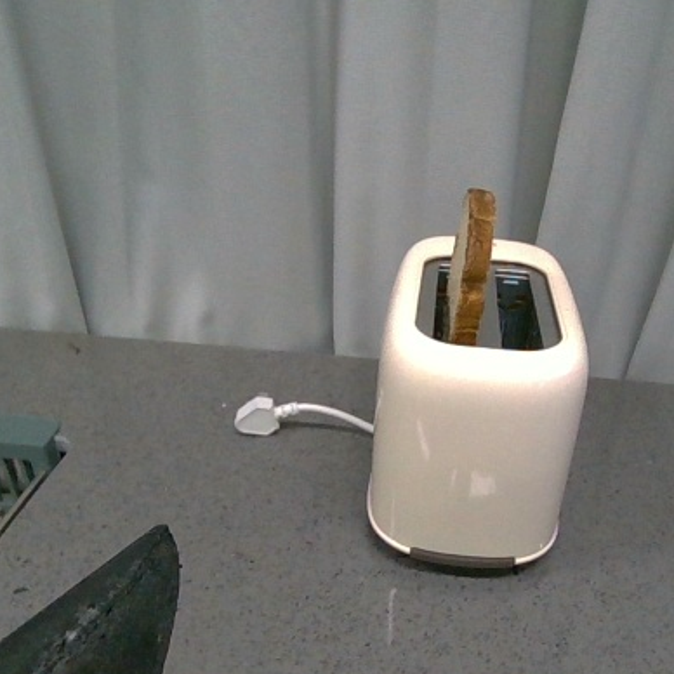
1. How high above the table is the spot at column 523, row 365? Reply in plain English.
It's 16.1 cm up.
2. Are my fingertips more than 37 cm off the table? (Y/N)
N.
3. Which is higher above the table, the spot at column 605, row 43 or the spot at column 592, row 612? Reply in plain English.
The spot at column 605, row 43 is higher.
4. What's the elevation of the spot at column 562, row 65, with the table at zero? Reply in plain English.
Its height is 28.6 cm.
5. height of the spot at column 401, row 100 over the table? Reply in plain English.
It's 25.2 cm up.
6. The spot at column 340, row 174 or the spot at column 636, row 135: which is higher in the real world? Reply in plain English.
The spot at column 636, row 135 is higher.
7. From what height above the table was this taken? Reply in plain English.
It's 35.1 cm up.
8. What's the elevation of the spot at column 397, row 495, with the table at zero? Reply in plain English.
Its height is 6.0 cm.
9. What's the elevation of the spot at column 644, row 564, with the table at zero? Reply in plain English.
It's 0.0 cm up.
